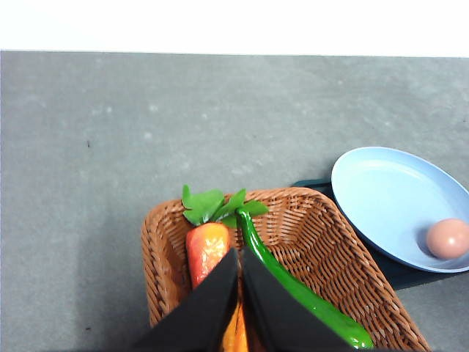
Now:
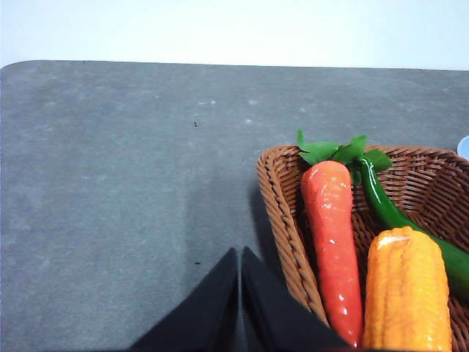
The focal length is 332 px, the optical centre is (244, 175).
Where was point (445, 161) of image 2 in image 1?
[313, 201]
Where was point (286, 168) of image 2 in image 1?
[174, 223]
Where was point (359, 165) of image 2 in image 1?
[239, 216]
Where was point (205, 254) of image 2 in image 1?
[96, 317]
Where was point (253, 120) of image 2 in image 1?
[153, 134]
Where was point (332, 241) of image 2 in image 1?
hidden
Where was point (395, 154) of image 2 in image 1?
[273, 198]
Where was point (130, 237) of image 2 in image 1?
[18, 307]
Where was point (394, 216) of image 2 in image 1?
[267, 263]
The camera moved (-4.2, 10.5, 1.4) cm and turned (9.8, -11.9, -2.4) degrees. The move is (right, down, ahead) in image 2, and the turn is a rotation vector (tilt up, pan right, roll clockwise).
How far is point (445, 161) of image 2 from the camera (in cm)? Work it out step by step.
Match in image 1: (313, 201)
Lens distortion: small
Corrected for the turn = (313, 201) rotated by (-9.8, 11.9, 2.4) degrees = (390, 268)
Parallax in y = 268 - 161 = 107 px
Pixels from centre = 268 - 175 = 93 px
Depth = (focal length * move down - pixels from centre * move ahead) / parallax = (332 * 10.5 - 93 * 1.4) / 107 = (3486 - 130.2) / 107 = 3355.8 / 107 = 31.4 cm
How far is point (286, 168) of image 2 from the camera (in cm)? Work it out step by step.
Match in image 1: (174, 223)
Lens distortion: small
Corrected for the turn = (174, 223) rotated by (-9.8, 11.9, 2.4) degrees = (240, 280)
Parallax in y = 280 - 168 = 112 px
Pixels from centre = 280 - 175 = 105 px
Depth = (focal length * move down - pixels from centre * move ahead) / parallax = (332 * 10.5 - 105 * 1.4) / 112 = (3486 - 147) / 112 = 3339 / 112 = 29.8 cm
